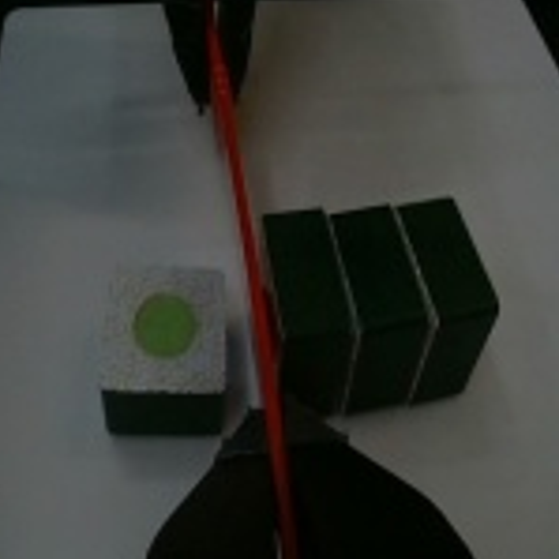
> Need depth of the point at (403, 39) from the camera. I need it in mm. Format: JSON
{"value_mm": 278}
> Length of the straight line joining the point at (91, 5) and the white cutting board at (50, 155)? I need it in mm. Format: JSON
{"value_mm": 79}
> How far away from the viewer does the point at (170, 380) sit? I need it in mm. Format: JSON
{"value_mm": 159}
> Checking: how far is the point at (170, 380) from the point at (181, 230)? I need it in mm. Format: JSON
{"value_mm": 63}
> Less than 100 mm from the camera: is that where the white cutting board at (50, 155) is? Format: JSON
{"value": false}
